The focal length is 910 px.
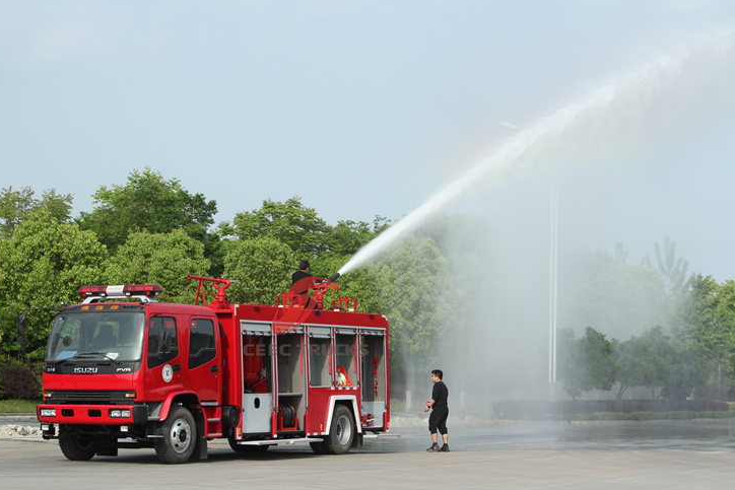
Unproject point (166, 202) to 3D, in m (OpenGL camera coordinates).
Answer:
(-17.50, 3.72, -79.72)

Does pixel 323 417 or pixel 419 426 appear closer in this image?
pixel 323 417

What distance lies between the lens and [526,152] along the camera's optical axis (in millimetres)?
29148

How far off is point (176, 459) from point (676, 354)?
159ft

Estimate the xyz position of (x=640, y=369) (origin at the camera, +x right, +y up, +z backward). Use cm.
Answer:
(1669, -765, -5606)

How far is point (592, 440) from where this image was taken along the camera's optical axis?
27.4 m

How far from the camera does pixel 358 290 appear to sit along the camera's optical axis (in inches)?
2434

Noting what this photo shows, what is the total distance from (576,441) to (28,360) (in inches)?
1637

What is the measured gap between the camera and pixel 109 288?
17.1 metres

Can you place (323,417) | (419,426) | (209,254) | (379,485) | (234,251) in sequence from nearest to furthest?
(379,485) < (323,417) < (419,426) < (234,251) < (209,254)

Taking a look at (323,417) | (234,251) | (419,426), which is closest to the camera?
(323,417)

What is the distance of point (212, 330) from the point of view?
1759 cm

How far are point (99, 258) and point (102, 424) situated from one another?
41289 mm

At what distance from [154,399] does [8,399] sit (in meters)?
39.2

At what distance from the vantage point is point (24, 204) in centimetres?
7976

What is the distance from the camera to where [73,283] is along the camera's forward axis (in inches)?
2085

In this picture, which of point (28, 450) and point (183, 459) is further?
point (28, 450)

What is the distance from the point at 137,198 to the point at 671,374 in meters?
46.5

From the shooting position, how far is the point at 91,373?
1609cm

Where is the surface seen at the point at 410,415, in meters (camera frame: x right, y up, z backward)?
(2.04, -8.08, -43.27)

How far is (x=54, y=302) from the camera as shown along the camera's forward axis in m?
52.0

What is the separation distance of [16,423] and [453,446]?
63.5ft

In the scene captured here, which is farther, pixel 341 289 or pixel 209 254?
pixel 209 254
